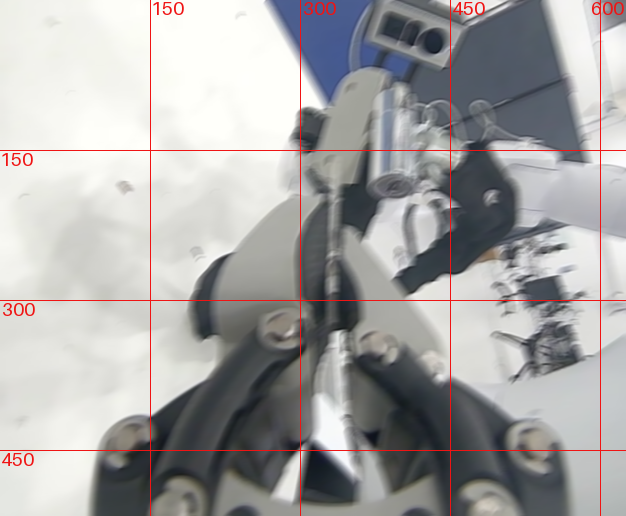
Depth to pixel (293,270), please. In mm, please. The camera is 107 mm from pixel (293,270).
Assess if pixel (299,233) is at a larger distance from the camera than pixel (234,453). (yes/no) yes
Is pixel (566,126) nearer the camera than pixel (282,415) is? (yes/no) no
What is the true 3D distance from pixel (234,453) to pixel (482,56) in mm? Around 4042 mm.
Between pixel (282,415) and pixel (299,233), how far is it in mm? approx 47 mm
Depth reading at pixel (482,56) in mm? That's 3404 mm.
